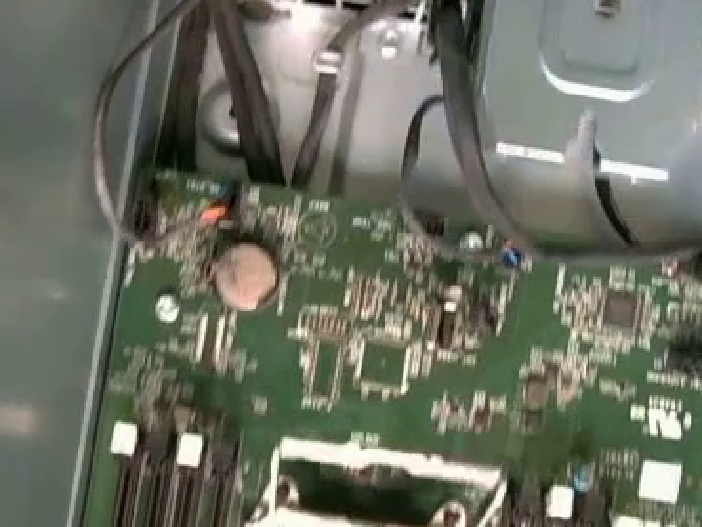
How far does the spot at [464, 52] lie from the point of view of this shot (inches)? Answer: 6.9 inches
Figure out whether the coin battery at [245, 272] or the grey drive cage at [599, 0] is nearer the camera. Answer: The grey drive cage
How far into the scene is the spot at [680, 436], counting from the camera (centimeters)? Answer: 24.7 centimeters
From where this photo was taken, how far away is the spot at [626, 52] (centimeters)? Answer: 16.4 centimeters
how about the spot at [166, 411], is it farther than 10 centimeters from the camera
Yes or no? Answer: Yes
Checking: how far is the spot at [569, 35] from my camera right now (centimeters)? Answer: 16.4 centimeters
